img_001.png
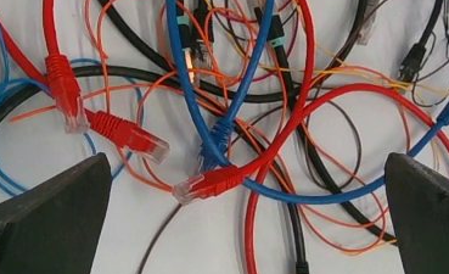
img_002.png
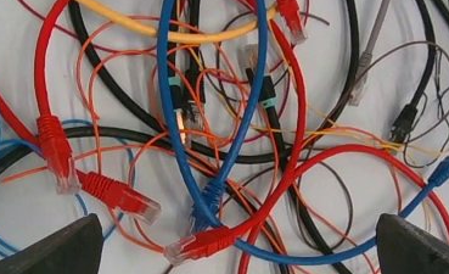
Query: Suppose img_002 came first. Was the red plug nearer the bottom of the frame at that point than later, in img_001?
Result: yes
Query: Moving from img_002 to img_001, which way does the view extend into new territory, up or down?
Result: down
